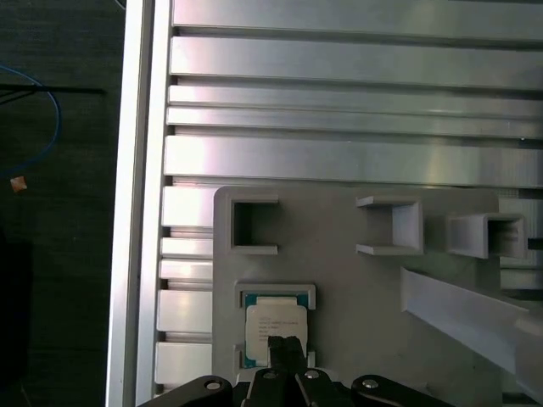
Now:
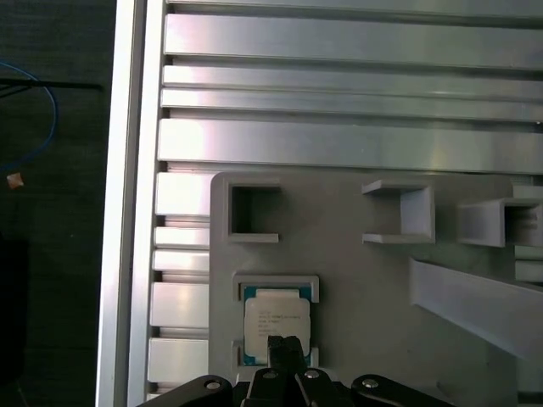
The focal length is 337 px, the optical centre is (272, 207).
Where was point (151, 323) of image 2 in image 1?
[158, 328]
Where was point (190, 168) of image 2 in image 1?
[194, 182]
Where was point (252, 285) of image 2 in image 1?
[253, 293]
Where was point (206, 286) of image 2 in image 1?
[210, 293]
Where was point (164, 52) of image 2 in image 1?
[169, 72]
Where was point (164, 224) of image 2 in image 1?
[169, 234]
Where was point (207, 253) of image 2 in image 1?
[210, 263]
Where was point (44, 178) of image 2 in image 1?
[47, 181]
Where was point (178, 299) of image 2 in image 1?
[183, 306]
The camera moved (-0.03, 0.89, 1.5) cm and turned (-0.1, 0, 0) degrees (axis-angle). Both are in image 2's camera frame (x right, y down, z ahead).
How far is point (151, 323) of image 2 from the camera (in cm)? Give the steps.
In image 1: (158, 328)
Lens distortion: small
With the camera's turn undone = (158, 328) rotated by (0.1, 0, 0) degrees = (158, 327)
Parallax in x = 158 - 151 = 7 px, too small to triangulate
Depth by eye: about 24.0 cm
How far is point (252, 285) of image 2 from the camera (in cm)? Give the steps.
In image 1: (253, 293)
Lens distortion: small
With the camera's turn undone = (253, 293) rotated by (0.1, 0, 0) degrees = (253, 292)
Parallax in y = 292 - 285 = 7 px, too small to triangulate
Depth by eye: about 22.5 cm
